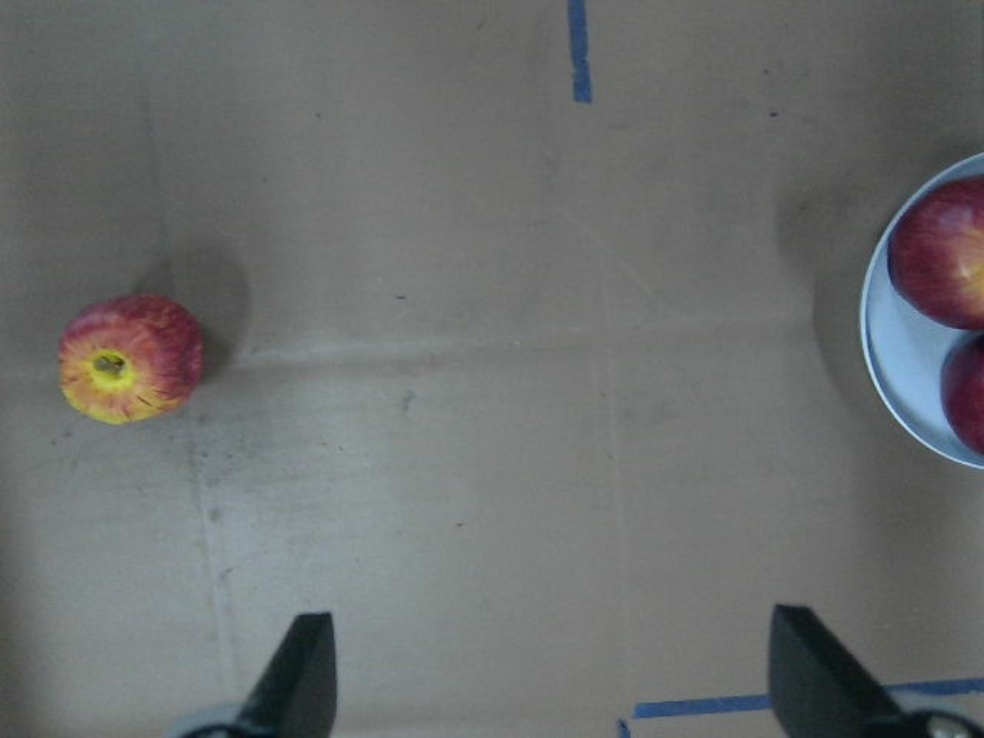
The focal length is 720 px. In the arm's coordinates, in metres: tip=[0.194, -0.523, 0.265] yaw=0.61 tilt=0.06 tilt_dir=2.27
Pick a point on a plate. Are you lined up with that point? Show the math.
Plate: at (907, 346)
Spot straight below the gripper: (519, 444)
Error right in the picture ≈ 0.230 m
Error up in the picture ≈ 0.054 m
Picture right, in the arm's axes = (cos(yaw), sin(yaw)) = (cos(0.61), sin(0.61)) = (0.820, 0.573)
Picture up, in the arm's axes = (-sin(yaw), cos(yaw)) = (-0.573, 0.820)
Move = error right × picture right + error up × picture up = 0.230 × (0.820, 0.573) + 0.054 × (-0.573, 0.820) = (0.158, 0.176) m
Goal = tip + move = (0.194, -0.523) + (0.158, 0.176) = (0.352, -0.347) m
Distance to move = √(0.158² + 0.176²) = 0.237 m
Lined up (within 0.02 m)? 0.237 ≥ 0.02, so no
